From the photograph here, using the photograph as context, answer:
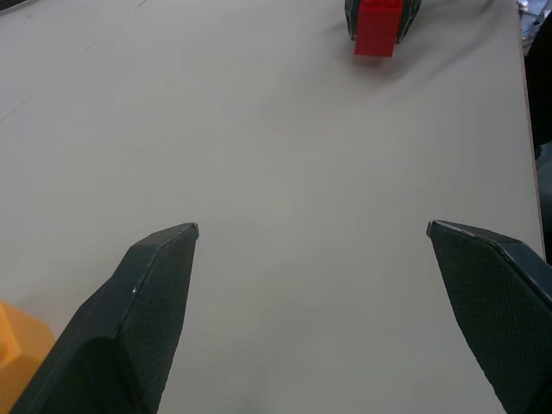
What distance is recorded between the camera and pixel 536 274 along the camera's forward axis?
0.211 feet

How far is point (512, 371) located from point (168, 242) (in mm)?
76

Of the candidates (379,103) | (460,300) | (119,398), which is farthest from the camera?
(379,103)

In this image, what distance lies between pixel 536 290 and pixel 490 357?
0.067 ft

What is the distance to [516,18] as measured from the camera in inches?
12.68

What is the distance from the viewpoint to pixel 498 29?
312 millimetres

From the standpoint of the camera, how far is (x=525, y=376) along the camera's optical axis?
0.063m

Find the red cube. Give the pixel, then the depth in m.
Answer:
[377,26], 0.264 m

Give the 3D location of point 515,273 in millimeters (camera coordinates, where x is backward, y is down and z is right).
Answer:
(-66, 13, 47)

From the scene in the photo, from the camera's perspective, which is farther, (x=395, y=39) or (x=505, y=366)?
(x=395, y=39)

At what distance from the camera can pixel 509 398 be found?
0.218 ft

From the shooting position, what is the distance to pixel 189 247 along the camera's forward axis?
94 millimetres

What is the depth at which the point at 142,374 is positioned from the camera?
0.062 meters

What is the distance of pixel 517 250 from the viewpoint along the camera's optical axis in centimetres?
7.1

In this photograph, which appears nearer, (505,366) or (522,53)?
(505,366)

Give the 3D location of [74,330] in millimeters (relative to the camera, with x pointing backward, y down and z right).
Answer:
(-56, 20, -34)

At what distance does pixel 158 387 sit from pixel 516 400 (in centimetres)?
7.0
